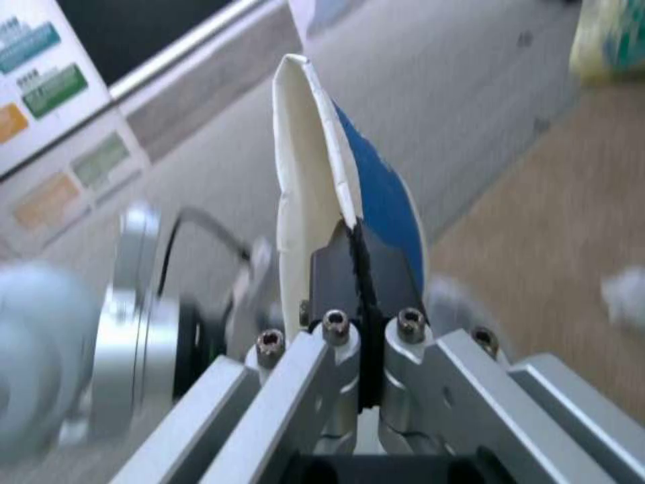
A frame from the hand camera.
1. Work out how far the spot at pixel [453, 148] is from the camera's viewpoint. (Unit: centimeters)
106.5 cm
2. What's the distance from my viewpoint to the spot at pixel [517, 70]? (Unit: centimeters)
119.2 cm
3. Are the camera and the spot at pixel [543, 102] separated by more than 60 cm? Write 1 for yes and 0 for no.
1
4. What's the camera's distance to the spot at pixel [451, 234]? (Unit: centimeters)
83.6 cm
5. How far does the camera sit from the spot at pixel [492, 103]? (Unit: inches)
44.6 in
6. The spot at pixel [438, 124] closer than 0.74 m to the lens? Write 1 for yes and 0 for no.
0
